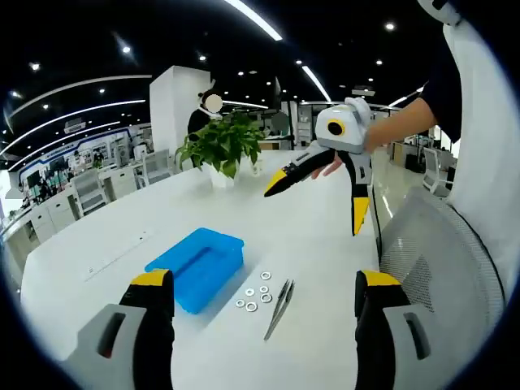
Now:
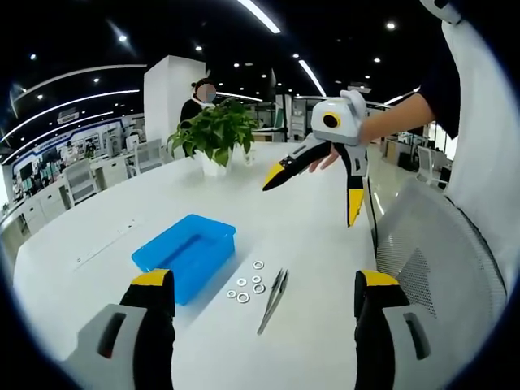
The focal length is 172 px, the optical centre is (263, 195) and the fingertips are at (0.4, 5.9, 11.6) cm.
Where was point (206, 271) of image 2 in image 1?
[216, 283]
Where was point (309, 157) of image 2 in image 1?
[312, 164]
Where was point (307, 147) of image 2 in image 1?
[310, 154]
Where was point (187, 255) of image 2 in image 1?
[197, 267]
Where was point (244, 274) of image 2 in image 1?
[253, 284]
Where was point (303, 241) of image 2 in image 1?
[308, 252]
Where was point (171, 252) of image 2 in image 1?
[182, 264]
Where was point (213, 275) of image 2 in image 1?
[222, 285]
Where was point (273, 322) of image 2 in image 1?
[278, 330]
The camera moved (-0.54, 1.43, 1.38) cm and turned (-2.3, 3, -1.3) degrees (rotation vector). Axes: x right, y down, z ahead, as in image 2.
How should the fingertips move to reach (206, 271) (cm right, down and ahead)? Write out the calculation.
Match in image 1: (216, 283)
Lens distortion: too large to triangulate
Depth by eye ~ 24.1 cm
Right of the camera ~ -8.9 cm
Down from the camera ~ 12.0 cm
Offset = (right, down, depth) - fingertips = (-8.9, 12.0, 24.1) - (0.4, 5.9, 11.6) = (-9.3, 6.1, 12.5) cm
Between the fingers? no
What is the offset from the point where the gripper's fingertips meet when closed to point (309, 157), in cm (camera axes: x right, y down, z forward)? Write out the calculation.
Match in image 1: (312, 164)
Lens distortion: small
Corrected for the turn = (312, 164) rotated by (2.3, -3, 1.3) degrees = (304, 158)
Disparity in x = 304 - 309 = -5 px, too small to triangulate
Depth by eye ~ 26.7 cm
Right of the camera ~ 7.4 cm
Down from the camera ~ -6.2 cm
Offset = (right, down, depth) - fingertips = (7.4, -6.2, 26.7) - (0.4, 5.9, 11.6) = (7.0, -12.1, 15.1) cm
Between the fingers? no
